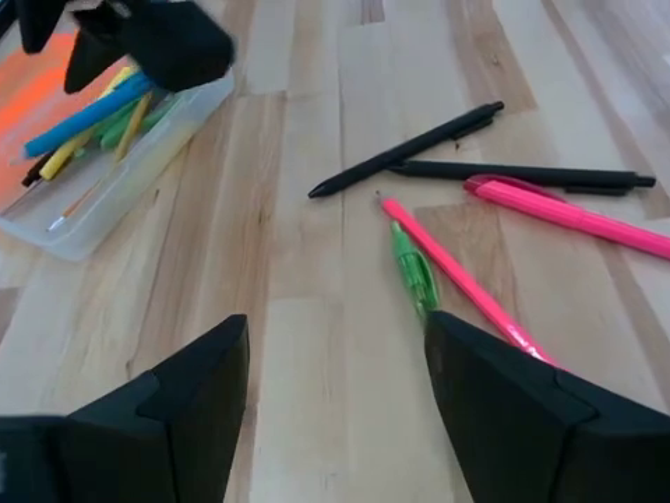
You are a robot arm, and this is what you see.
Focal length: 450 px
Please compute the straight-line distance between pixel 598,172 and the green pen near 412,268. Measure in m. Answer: 0.120 meters
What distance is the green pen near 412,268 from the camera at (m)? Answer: 0.247 meters
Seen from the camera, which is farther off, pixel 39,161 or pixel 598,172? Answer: Pixel 39,161
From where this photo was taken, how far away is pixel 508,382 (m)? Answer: 0.073 meters
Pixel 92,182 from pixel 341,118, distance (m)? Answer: 0.198 meters
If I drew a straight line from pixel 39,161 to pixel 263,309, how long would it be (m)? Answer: 0.246 meters
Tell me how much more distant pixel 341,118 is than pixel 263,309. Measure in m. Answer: 0.089 meters
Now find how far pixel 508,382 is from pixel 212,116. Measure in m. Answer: 0.353 meters
